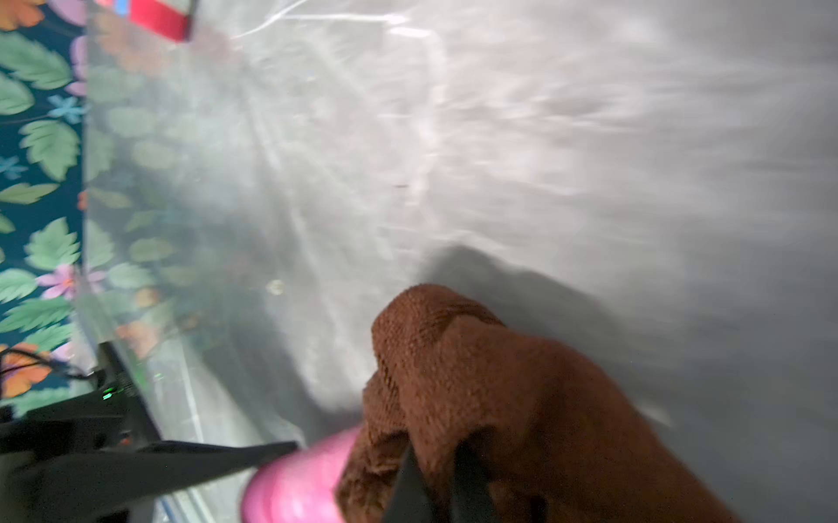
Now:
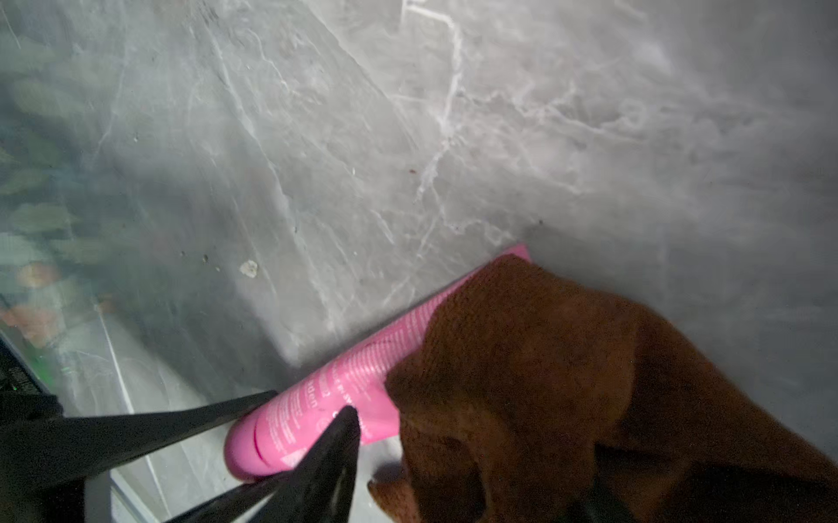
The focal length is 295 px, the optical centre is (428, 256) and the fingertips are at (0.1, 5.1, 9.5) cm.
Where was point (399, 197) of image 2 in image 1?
[392, 212]
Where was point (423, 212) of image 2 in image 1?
[414, 226]
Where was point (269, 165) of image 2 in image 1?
[288, 192]
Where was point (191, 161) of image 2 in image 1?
[233, 194]
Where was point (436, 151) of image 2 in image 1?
[420, 164]
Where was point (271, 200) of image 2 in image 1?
[290, 223]
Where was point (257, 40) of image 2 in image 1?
[277, 82]
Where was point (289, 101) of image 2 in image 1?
[302, 132]
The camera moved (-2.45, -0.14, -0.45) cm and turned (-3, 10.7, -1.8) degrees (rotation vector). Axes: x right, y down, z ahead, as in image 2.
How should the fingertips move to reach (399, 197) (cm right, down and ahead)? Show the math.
Match in image 1: (392, 212)
Lens distortion: small
With the camera's turn undone = (392, 212) rotated by (3, -10.7, 1.8) degrees = (335, 192)
Parallax in x = 335 − 399 = -64 px
Pixels from centre = 335 − 428 = -93 px
Depth = (focal length × move right − pixels from centre × move ahead) ÷ parallax = (295 × (-2.45) − (-93) × (-0.45)) ÷ (-64) = (-722.75 − 41.85) ÷ (-64) = -764.6 ÷ (-64) = 11.9 cm
Right of the camera ≈ -1.2 cm
Down from the camera ≈ -2.2 cm
From the fingertips = (right, down, depth) − fingertips = (-1.2, -2.2, 11.9) − (0.1, 5.1, 9.5) = (-1.3, -7.3, 2.4) cm
If I closed now, would that point be between the fingertips? no
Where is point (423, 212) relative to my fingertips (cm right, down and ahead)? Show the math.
Match in image 1: (414, 226)
Lens distortion: small
With the camera's turn undone = (414, 226) rotated by (3, -10.7, 1.8) degrees = (359, 208)
Parallax in x = 359 − 423 = -64 px
Pixels from centre = 359 − 428 = -69 px
Depth = (focal length × move right − pixels from centre × move ahead) ÷ parallax = (295 × (-2.45) − (-69) × (-0.45)) ÷ (-64) = (-722.75 − 31.05) ÷ (-64) = -753.8 ÷ (-64) = 11.8 cm
Right of the camera ≈ -0.2 cm
Down from the camera ≈ -1.6 cm
From the fingertips = (right, down, depth) − fingertips = (-0.2, -1.6, 11.8) − (0.1, 5.1, 9.5) = (-0.3, -6.7, 2.3) cm
If I closed now, would that point be between the fingertips? no
